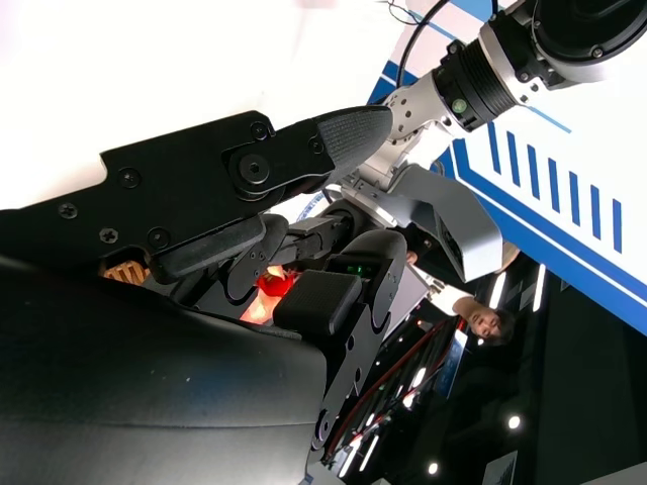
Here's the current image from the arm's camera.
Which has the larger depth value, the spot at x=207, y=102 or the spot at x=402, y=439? spot at x=402, y=439
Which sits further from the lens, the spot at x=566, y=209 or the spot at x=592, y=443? spot at x=592, y=443
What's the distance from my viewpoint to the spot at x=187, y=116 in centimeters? 31.3
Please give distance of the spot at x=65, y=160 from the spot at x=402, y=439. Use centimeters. 521.6
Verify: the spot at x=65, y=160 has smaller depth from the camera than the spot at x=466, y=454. yes
